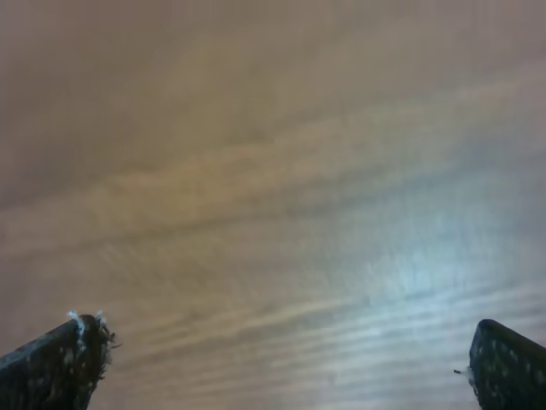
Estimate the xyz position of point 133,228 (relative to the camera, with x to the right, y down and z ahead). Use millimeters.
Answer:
(-155, 26, 421)

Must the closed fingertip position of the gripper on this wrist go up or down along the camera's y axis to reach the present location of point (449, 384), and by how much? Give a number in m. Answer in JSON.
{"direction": "down", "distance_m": 0.087}

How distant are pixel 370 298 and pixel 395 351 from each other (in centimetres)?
4.1

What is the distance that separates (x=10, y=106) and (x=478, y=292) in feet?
2.44

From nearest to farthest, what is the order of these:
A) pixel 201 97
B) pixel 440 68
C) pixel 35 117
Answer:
1. pixel 440 68
2. pixel 201 97
3. pixel 35 117

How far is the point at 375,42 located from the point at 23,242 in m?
0.50

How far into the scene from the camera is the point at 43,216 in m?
0.50

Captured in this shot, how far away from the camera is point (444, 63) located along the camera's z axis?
32.4 cm

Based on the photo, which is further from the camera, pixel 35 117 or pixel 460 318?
pixel 35 117

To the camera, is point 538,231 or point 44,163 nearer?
point 538,231

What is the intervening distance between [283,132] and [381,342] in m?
0.22

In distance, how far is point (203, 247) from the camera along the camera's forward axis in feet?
1.21

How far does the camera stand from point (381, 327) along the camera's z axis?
27.4cm

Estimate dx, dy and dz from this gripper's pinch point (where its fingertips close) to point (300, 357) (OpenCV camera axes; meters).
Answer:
(0.017, 0.086, 0.198)

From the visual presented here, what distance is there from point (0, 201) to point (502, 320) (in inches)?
25.21

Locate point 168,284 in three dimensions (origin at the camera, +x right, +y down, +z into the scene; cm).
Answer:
(-10.3, 7.9, 37.3)

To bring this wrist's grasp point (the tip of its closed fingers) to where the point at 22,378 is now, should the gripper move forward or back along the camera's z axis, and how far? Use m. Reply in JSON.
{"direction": "back", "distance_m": 0.026}

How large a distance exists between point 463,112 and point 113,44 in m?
0.52

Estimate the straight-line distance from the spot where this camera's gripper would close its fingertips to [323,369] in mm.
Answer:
211

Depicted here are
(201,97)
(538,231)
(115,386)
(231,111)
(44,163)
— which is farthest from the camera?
(44,163)

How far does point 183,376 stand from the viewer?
1.088 feet

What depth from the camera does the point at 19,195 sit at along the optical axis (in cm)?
54.0

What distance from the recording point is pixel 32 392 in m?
0.07

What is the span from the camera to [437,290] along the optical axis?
0.27 metres

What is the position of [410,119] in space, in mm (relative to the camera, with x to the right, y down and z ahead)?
(122, -76, 320)

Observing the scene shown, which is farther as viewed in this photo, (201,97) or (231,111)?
(201,97)

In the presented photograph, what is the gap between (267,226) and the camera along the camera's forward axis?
34.6 cm
